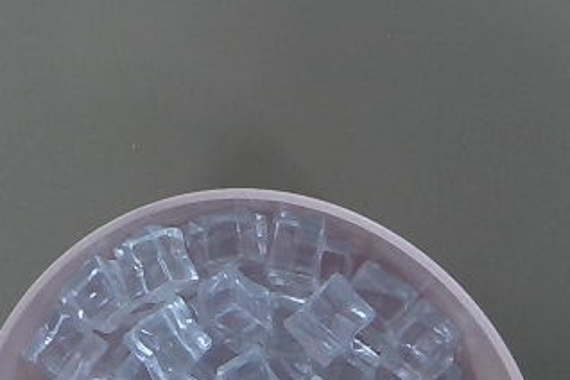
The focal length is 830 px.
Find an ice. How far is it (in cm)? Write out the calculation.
Pixel: (328, 323)
Edge pixels: (303, 346), (359, 295)
Apparent span = √((359 − 303)² + (346 − 295)²) = 76 px
Actual span ≈ 2.8 cm
Depth = focal length × actual span ÷ apparent span = 830 × 2.8 ÷ 76 = 30.6 cm
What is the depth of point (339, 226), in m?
0.305
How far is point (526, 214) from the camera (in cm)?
36.3
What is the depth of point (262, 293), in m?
0.319
